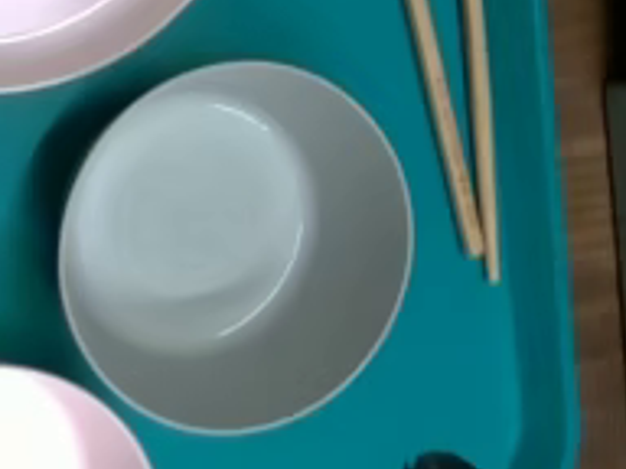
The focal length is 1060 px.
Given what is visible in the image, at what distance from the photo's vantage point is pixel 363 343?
37.4cm

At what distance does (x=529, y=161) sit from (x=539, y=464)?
12.3 centimetres

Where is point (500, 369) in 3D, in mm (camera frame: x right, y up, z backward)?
(70, -52, -458)

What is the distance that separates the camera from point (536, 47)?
424 millimetres

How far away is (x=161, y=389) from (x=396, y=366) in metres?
0.111

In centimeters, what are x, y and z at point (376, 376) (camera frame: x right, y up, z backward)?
(2.1, -5.3, -43.3)

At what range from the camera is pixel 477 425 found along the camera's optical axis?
45.9 centimetres

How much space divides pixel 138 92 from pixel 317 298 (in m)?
0.096

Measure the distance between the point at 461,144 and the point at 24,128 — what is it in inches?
6.63

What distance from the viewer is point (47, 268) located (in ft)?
1.190

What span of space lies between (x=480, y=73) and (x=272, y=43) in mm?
84

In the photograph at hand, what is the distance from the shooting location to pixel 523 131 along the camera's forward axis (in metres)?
0.433

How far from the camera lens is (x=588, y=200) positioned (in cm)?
46.5

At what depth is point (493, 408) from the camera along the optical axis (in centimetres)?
46.1

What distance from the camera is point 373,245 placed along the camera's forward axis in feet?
1.233

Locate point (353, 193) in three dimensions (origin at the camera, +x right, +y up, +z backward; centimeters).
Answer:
(1.2, 1.4, -37.7)

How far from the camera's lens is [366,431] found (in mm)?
436

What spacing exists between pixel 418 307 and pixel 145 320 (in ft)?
0.371
